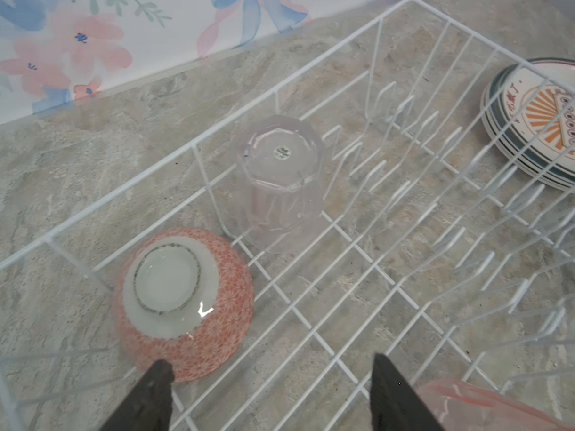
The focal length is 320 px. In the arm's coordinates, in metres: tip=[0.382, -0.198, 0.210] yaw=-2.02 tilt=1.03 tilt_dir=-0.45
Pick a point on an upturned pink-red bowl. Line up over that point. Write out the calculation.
Upturned pink-red bowl: at (184, 300)
Spot straight below the gripper: (263, 396)
Gap right in the picture ≈ -0.053 m
Gap up in the picture ≈ 0.051 m
Picture right, in the arm's axes = (cos(yaw), sin(yaw)) = (cos(-2.02), sin(-2.02)) = (-0.434, -0.901)
Picture up, in the arm's axes = (-sin(yaw), cos(yaw)) = (0.901, -0.434)
Move = gap right × picture right + gap up × picture up = -0.053 × (-0.434, -0.901) + 0.051 × (0.901, -0.434) = (0.069, 0.026) m
Goal = tip + move = (0.382, -0.198) + (0.069, 0.026) = (0.451, -0.172) m
Distance to move = √(0.069² + 0.026²) = 0.074 m
Already lined up (within 0.02 m)? 0.074 ≥ 0.02, so no
